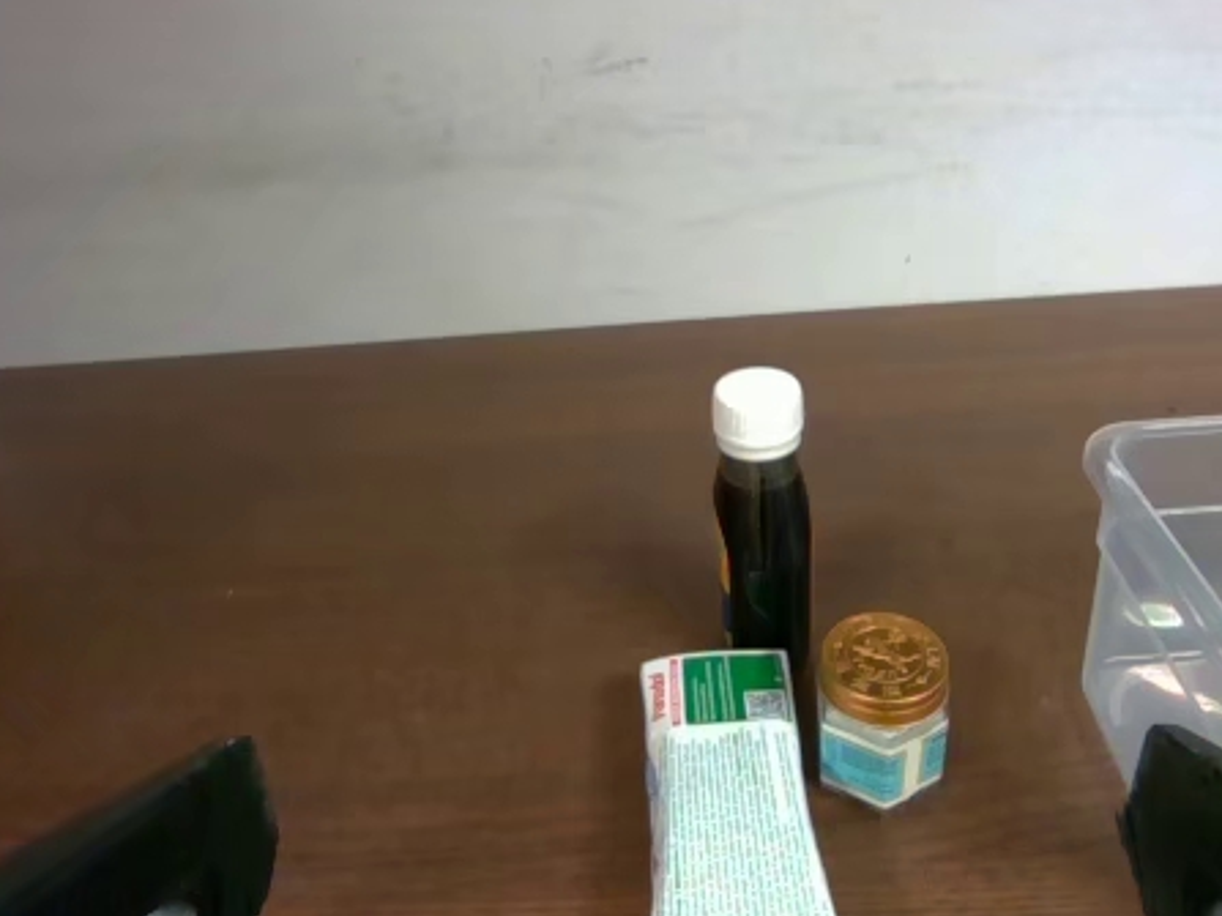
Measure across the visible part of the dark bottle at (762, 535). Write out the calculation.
True size ≈ 3.0 cm
Edge pixels: (722, 538), (809, 532)
Size in pixels = √((809 − 722)² + (538 − 532)²) = 87 px
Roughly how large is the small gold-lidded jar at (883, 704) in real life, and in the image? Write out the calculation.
True size ≈ 6.0 cm
Edge pixels: (883, 613), (883, 807)
Size in pixels = 807 − 613 = 194 px
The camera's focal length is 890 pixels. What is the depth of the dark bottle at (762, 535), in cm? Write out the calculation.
Distance = focal length × true size ÷ size in pixels = 890 × 3.0 ÷ 87 = 30.7 cm
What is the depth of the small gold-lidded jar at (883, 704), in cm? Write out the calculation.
Distance = focal length × true size ÷ size in pixels = 890 × 6.0 ÷ 194 = 27.5 cm
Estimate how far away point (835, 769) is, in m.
0.281
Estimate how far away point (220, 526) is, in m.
0.448
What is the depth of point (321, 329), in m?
0.626
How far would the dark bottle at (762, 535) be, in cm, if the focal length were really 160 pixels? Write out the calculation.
Distance = focal length × true size ÷ size in pixels = 160 × 3.0 ÷ 87 = 5.5 cm
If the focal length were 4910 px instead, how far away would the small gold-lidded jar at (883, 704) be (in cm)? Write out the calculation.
Distance = focal length × true size ÷ size in pixels = 4910 × 6.0 ÷ 194 = 151.9 cm
